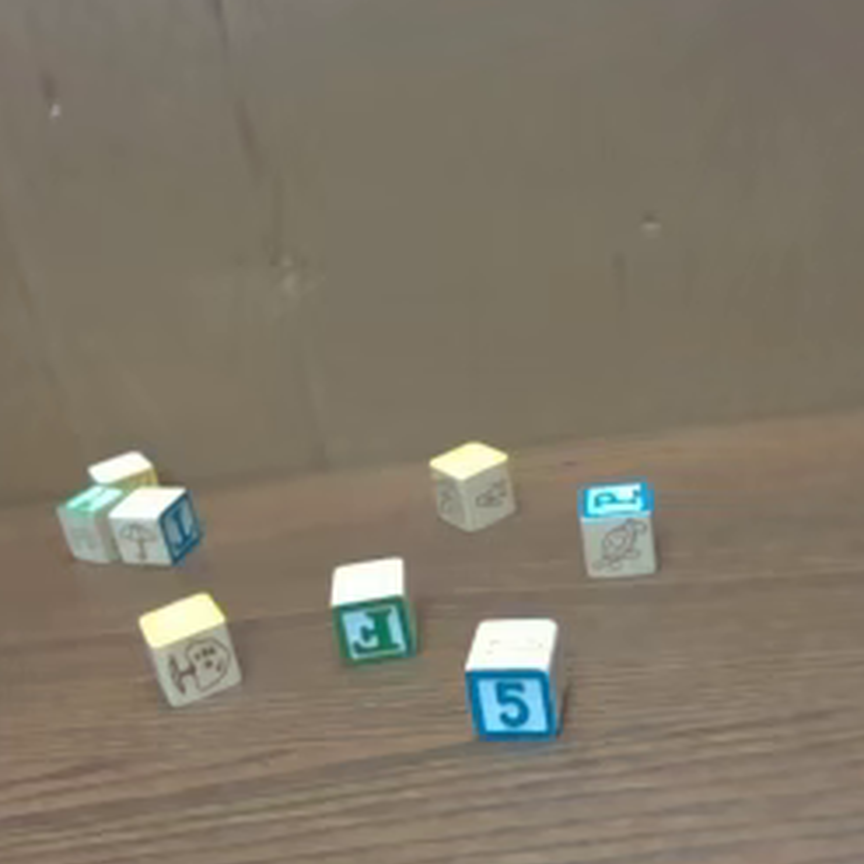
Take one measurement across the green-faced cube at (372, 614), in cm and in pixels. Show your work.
Physical size ≈ 3.8 cm
Endpoints: (363, 565), (381, 658)
Size in pixels = √((381 − 363)² + (658 − 565)²) = 95 px
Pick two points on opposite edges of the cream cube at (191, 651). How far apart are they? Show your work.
Physical size ≈ 4.0 cm
Endpoints: (175, 602), (206, 695)
Size in pixels = √((206 − 175)² + (695 − 602)²) = 98 px
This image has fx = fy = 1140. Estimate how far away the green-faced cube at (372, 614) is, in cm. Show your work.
Distance from the camera = focal length × physical size / size in pixels = 1140 × 3.8 / 95 = 45.6 cm
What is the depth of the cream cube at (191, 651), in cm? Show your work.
Distance from the camera = focal length × physical size / size in pixels = 1140 × 4.0 / 98 = 46.5 cm
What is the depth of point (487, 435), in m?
0.633
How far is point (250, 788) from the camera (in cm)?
40.5
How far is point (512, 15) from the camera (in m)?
0.534
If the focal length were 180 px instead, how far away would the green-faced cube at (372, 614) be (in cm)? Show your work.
Distance from the camera = focal length × physical size / size in pixels = 180 × 3.8 / 95 = 7.2 cm
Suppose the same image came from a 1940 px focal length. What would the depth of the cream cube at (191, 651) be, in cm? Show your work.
Distance from the camera = focal length × physical size / size in pixels = 1940 × 4.0 / 98 = 79.2 cm
